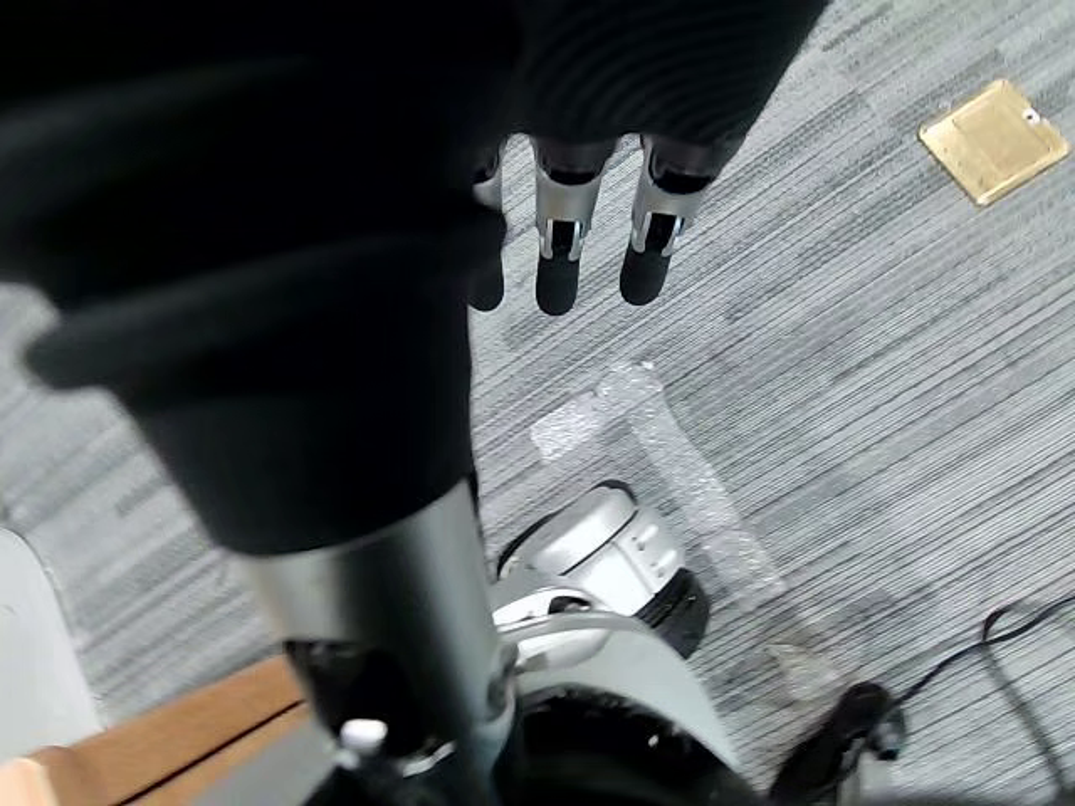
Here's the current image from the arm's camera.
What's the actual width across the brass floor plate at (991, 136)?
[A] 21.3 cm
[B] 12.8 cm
B
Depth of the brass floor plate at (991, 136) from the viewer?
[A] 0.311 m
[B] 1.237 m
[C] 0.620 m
C
